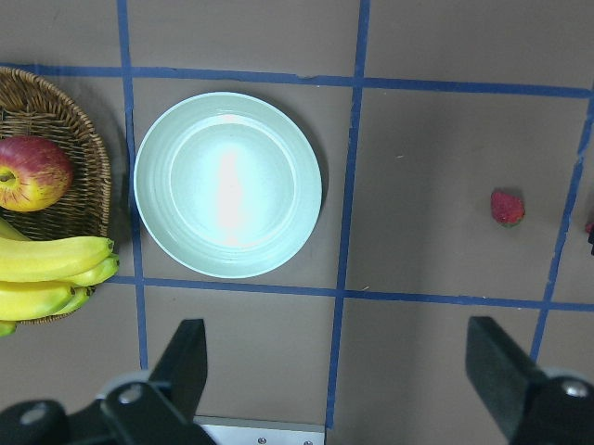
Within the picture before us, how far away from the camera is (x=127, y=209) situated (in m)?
0.492

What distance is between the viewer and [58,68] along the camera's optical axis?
45.0 cm

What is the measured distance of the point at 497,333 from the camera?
0.421 feet

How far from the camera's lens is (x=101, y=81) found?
0.452 m

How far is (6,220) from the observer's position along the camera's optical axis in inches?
18.94

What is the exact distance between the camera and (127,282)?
1.700 ft

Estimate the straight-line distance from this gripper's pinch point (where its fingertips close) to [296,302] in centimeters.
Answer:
36.3

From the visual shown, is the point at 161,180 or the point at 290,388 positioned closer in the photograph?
the point at 161,180

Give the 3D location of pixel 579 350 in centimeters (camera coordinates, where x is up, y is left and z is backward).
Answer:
(-15.7, -33.2, -52.2)

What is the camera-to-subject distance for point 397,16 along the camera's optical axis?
0.423 meters

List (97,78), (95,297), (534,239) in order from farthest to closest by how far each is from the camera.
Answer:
(95,297), (534,239), (97,78)

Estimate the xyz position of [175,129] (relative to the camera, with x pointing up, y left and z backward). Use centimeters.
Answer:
(9.5, 13.2, -44.7)

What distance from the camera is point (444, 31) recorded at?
16.76 inches

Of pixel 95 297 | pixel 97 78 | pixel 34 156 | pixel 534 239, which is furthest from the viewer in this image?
pixel 95 297

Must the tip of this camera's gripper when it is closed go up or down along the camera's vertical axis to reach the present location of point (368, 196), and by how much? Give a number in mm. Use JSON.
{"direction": "up", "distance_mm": 66}

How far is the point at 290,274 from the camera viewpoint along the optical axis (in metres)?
0.507

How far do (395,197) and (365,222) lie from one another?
4.3 cm

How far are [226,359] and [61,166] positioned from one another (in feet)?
0.959

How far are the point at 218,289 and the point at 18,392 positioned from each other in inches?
12.52

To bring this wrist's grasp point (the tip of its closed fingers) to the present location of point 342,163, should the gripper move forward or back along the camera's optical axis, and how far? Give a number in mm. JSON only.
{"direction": "forward", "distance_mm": 308}

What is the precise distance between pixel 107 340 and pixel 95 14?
14.79 inches

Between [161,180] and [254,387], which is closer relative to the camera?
[161,180]

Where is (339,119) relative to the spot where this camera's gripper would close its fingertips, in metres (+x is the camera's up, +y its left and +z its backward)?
(0.145, -0.025, -0.295)

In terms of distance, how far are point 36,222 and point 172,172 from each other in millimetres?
170

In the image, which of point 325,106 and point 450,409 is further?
point 450,409

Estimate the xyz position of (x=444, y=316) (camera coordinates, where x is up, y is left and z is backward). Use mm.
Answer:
(-113, -165, -515)

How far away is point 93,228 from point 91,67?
0.170 m
